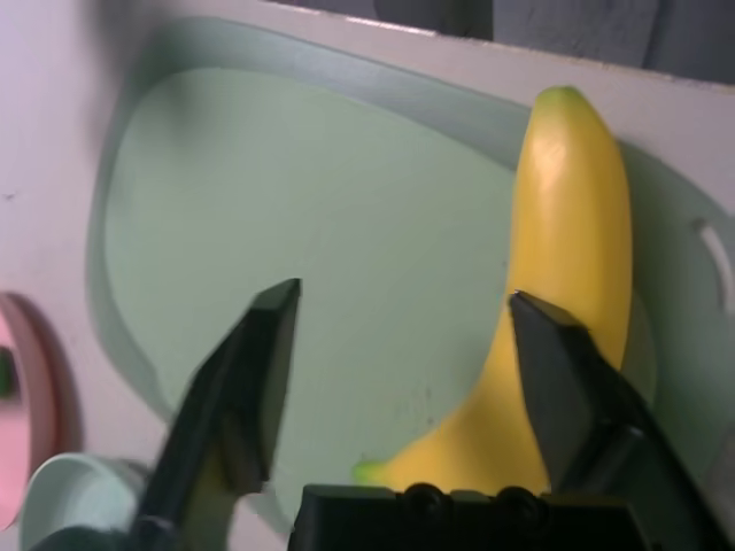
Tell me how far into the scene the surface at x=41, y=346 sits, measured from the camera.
About 33.7 centimetres.
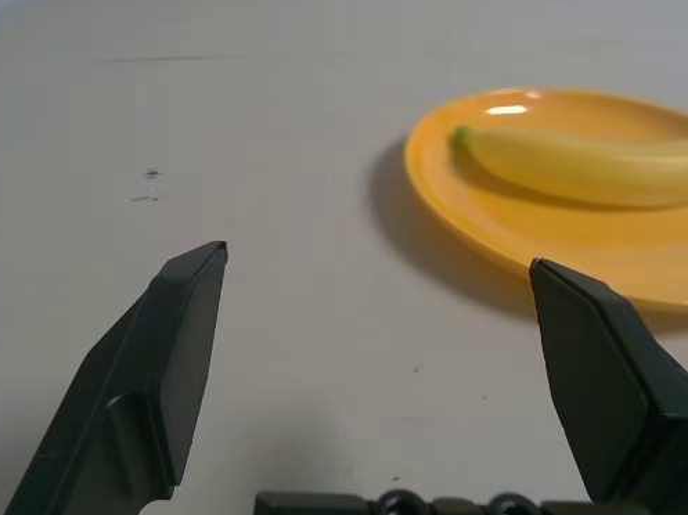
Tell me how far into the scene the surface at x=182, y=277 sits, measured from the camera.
About 10.3 centimetres.
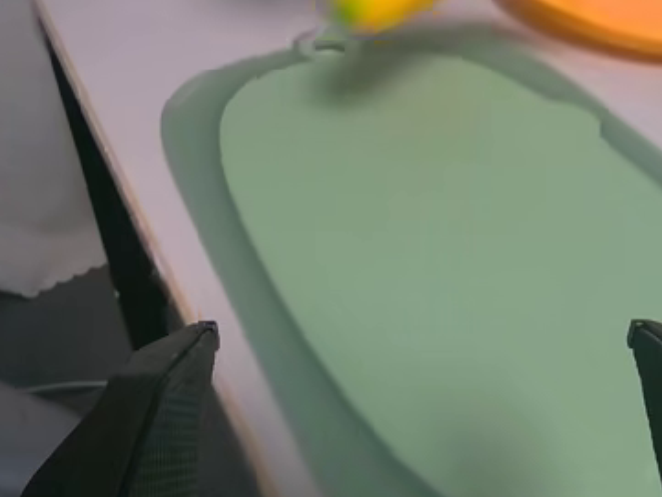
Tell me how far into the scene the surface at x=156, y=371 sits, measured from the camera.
About 10.6 centimetres.
